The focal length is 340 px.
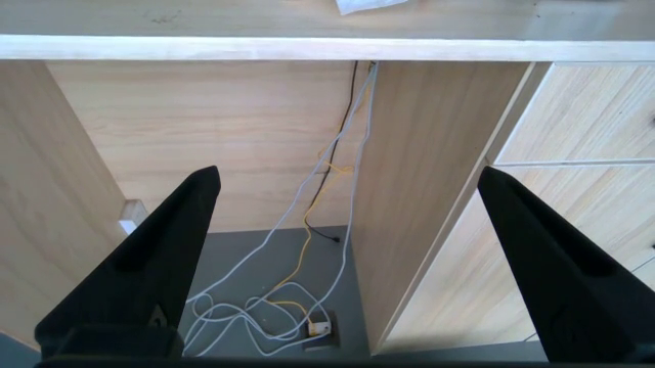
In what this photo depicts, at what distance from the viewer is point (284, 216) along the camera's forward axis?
121.0 cm

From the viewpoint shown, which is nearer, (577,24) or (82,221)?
(577,24)

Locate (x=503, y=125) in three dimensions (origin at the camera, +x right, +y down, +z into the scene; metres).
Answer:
(0.190, -0.075, 0.375)

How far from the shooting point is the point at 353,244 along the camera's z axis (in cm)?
119.9

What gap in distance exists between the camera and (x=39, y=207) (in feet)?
2.37

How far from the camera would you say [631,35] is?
26.4cm

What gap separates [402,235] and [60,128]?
2.645 feet

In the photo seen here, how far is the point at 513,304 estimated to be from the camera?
695mm

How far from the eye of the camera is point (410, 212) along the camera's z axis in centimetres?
65.0

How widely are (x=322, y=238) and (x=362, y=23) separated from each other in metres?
1.01

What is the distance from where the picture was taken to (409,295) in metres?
0.68

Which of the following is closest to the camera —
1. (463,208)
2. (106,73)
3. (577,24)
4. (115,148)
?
(577,24)

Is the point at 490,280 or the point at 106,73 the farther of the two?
the point at 106,73

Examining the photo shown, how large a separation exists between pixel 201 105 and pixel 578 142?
31.01 inches

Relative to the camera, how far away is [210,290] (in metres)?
1.12

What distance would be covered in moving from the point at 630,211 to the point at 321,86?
639mm

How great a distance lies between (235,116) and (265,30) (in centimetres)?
63.5

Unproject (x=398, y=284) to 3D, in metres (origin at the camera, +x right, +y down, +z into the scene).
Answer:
(0.149, 0.196, 0.739)

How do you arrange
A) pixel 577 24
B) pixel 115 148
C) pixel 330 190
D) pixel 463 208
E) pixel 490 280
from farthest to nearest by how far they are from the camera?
pixel 330 190
pixel 115 148
pixel 490 280
pixel 463 208
pixel 577 24

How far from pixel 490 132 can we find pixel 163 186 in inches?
37.88

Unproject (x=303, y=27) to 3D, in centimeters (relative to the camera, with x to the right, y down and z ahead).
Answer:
(-2.2, -14.2, 29.1)

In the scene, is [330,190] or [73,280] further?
[330,190]

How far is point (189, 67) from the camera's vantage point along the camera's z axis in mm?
783
